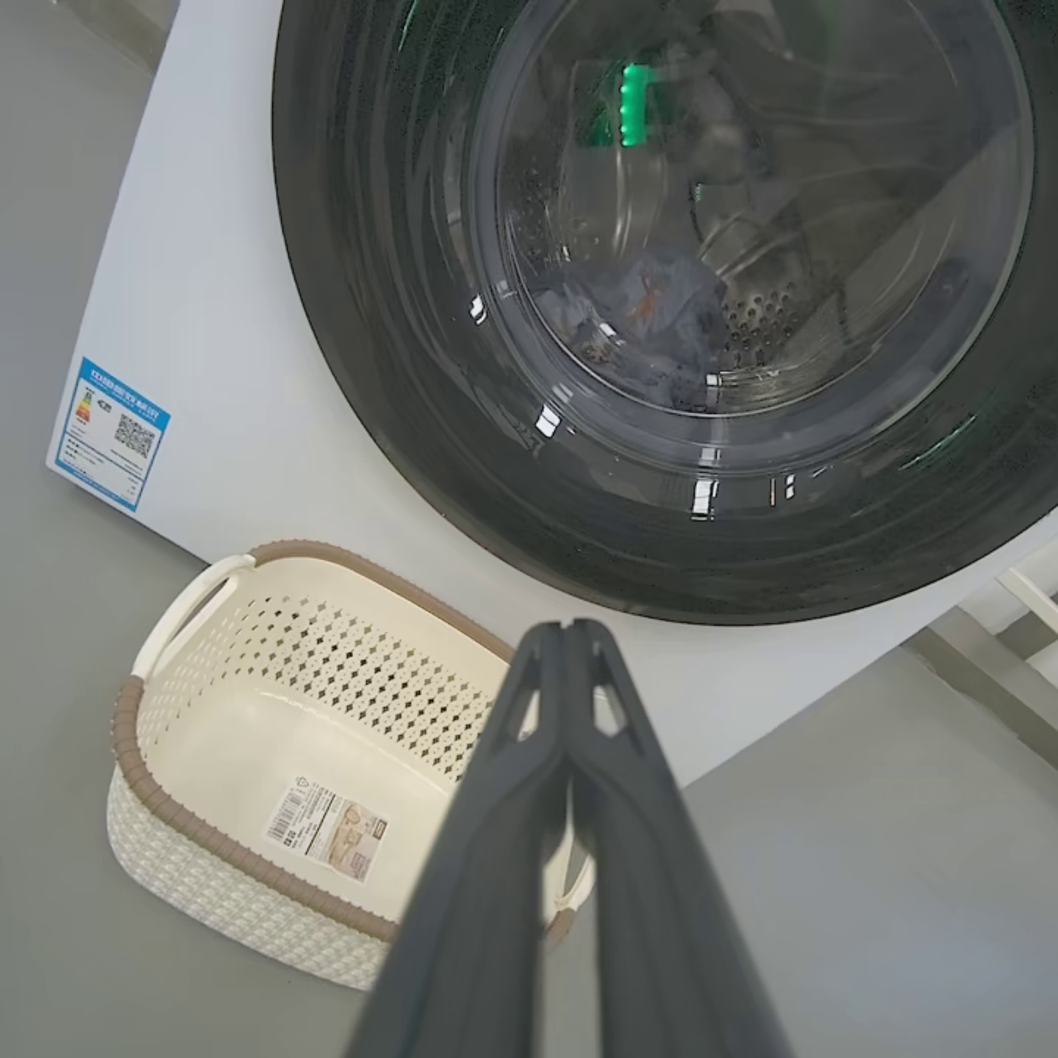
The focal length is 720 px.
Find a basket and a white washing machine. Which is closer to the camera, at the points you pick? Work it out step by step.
Basket: at (312, 688), depth ≈ 55.2 cm
White washing machine: at (769, 274), depth ≈ 41.7 cm
Depths: 41.7 < 55.2
Answer: white washing machine
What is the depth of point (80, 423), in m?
0.509
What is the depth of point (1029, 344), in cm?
36.2
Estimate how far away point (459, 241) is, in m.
0.404
